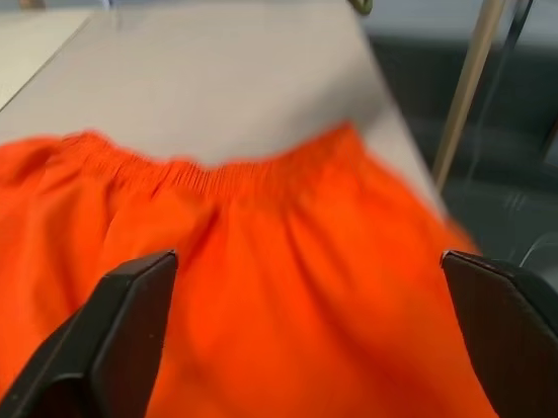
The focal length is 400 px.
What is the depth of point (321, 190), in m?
0.238
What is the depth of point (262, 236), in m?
0.225
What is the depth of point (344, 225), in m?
0.211
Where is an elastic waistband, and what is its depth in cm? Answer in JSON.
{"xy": [277, 176], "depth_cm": 26.5}
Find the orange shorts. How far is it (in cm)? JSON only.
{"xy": [314, 344], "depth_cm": 18.0}
